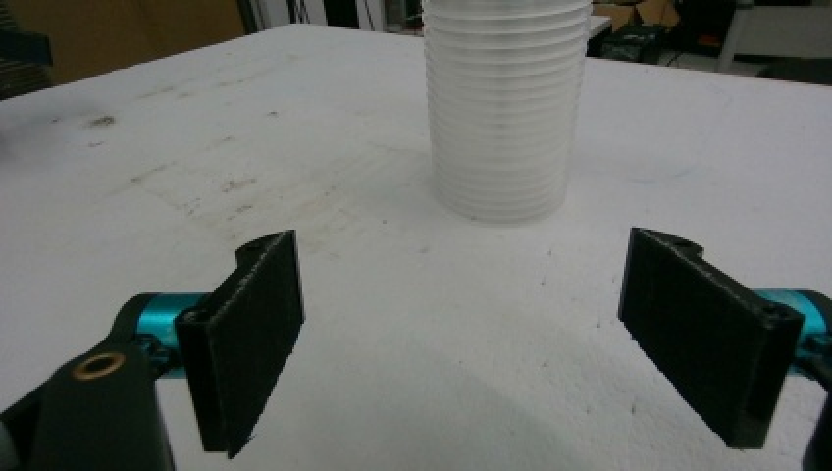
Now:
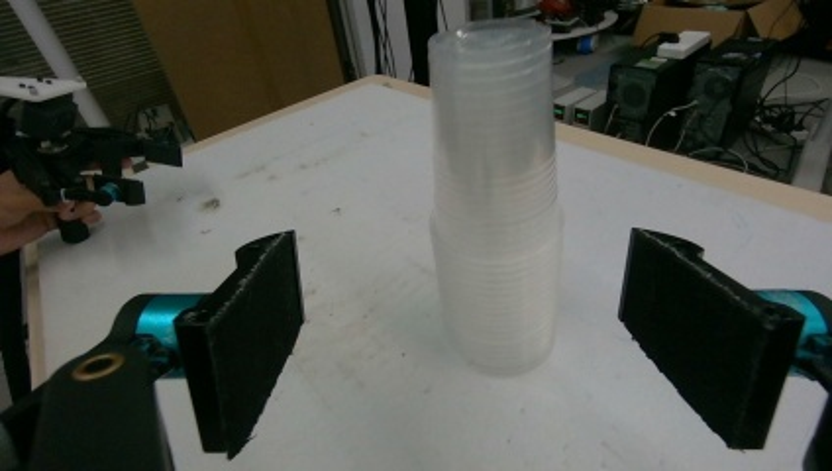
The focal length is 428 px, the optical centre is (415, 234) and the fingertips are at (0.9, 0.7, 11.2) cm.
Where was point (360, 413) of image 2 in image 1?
[339, 282]
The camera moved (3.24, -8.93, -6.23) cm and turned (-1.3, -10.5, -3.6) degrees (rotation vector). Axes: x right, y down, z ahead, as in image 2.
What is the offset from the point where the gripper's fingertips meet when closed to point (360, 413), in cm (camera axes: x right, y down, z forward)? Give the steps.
Same point in image 1: (339, 282)
Lens distortion: small
With the camera's turn undone = (339, 282) rotated by (1.3, 10.5, 3.6) degrees = (416, 269)
Parallax in y = 269 − 413 = -144 px
Pixels from centre = 269 − 234 = 35 px
Depth = (focal length × move down − pixels from centre × move ahead) ÷ parallax = (428 × (-8.93) − 35 × (-6.23)) ÷ (-144) = (-3822.04 − (-218.05)) ÷ (-144) = -3603.99 ÷ (-144) = 25.0 cm
Right of the camera = (x − centre x) × depth ÷ focal length = (360 − 415) × 25.0 ÷ 428 = -3.2 cm
Down from the camera = (y − centre y) × depth ÷ focal length = (413 − 234) × 25.0 ÷ 428 = 10.5 cm
From the fingertips = (right, down, depth) − fingertips = (-3.2, 10.5, 25.0) − (0.9, 0.7, 11.2) = (-4.1, 9.8, 13.8) cm
Is that point where the fingertips would close? no
